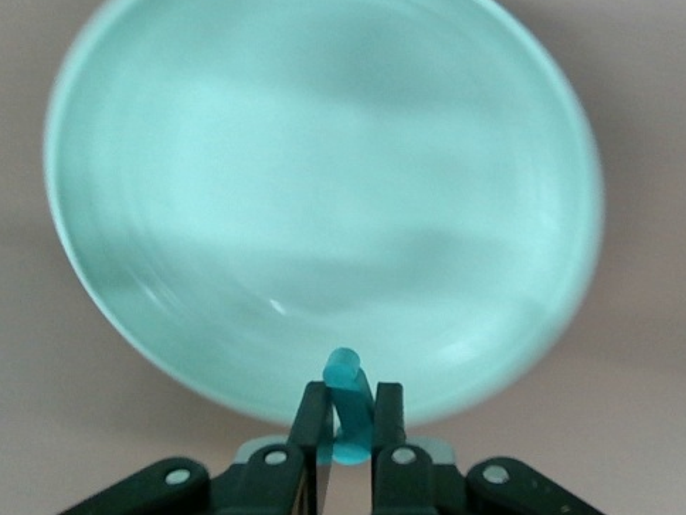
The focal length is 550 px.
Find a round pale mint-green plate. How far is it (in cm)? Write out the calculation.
Position in the image: (315, 151)
Edges: (45, 174), (599, 179)
Apparent span = √((599 − 45)² + (179 − 174)²) = 554 px
True span ≈ 19.2 cm
Distance from the camera = focal length × true span ÷ apparent span = 550 × 19.2 ÷ 554 = 19.1 cm
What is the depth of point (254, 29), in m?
0.19
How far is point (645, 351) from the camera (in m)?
0.25
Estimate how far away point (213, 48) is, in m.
0.19
